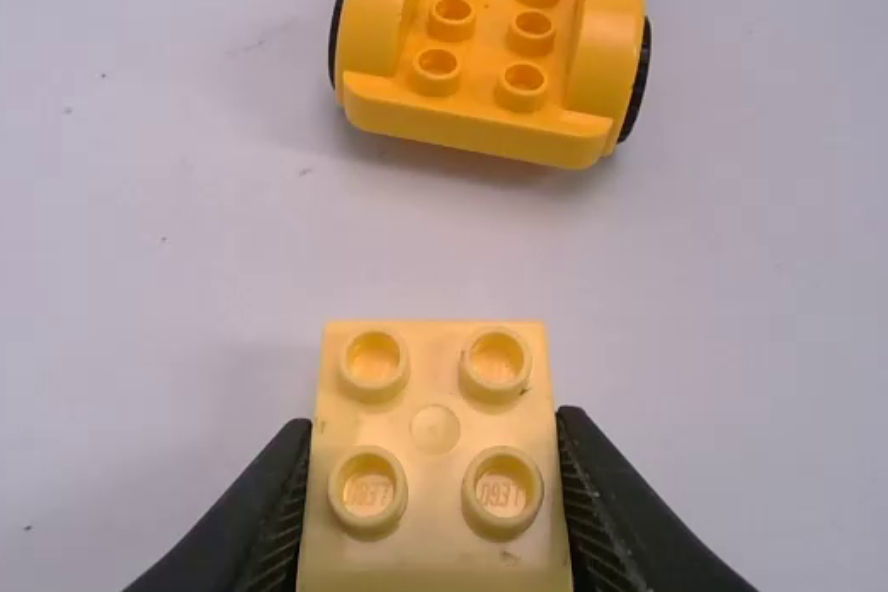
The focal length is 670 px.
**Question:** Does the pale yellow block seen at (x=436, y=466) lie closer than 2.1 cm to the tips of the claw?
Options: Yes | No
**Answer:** Yes

